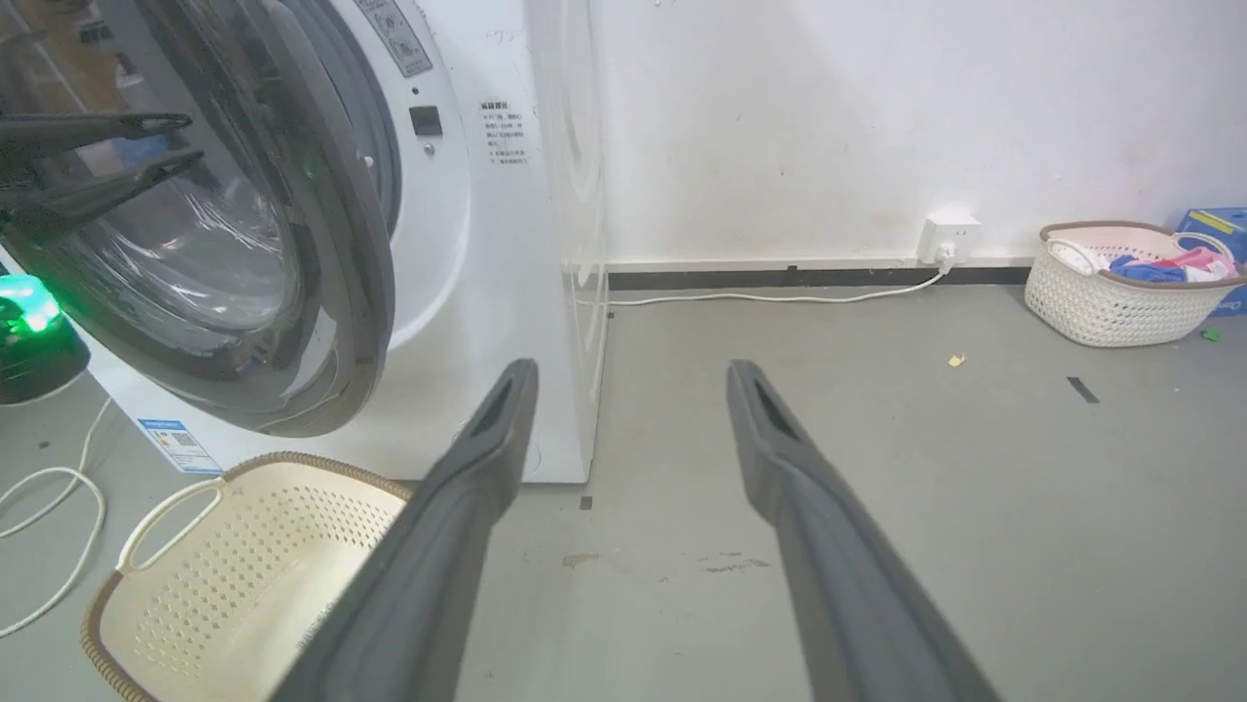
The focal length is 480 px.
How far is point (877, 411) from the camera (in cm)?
76.6
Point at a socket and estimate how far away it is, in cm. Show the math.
Pixel: (950, 227)
Endpoints: (920, 237), (978, 239)
Size in pixels = √((978 - 920)² + (239 - 237)²) = 58 px
True size ≈ 11.3 cm
Distance = focal length × true size / size in pixels = 480 × 11.3 / 58 = 93.5 cm
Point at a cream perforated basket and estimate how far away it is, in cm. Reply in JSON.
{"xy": [206, 615], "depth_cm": 50.7}
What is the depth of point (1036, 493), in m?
0.634
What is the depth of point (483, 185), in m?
0.397
